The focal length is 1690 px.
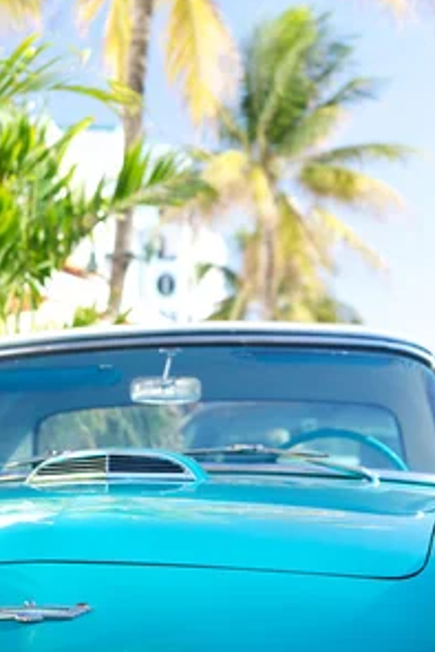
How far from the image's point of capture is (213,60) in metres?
18.1

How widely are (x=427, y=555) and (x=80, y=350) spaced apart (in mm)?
1639

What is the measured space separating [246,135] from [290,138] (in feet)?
3.15

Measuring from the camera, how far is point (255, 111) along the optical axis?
1223 inches

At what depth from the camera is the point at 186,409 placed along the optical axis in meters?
4.31

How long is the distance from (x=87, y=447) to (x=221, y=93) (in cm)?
1411

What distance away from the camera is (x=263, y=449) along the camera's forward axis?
402 centimetres

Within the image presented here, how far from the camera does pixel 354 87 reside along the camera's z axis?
31299 mm

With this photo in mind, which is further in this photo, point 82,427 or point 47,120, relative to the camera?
point 47,120

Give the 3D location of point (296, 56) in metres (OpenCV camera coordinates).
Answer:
(1.45, -4.93, 30.76)

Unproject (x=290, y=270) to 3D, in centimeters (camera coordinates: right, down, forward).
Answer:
(141, -107, 3258)

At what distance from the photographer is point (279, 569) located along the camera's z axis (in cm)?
283

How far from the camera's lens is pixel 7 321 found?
10174 mm

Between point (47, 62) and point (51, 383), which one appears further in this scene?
point (47, 62)

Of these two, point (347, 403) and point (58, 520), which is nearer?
point (58, 520)

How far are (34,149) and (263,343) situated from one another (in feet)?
19.2

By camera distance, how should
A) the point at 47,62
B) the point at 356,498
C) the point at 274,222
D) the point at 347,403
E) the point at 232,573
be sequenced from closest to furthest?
the point at 232,573, the point at 356,498, the point at 347,403, the point at 47,62, the point at 274,222

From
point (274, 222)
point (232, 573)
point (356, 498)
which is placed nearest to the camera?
point (232, 573)

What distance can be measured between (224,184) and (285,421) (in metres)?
23.7

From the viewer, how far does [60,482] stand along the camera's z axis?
3.55m

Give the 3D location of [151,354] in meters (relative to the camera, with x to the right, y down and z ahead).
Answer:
(-0.17, 0.07, 4.27)

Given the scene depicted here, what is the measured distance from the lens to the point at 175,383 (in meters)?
4.18

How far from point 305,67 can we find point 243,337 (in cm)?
2745
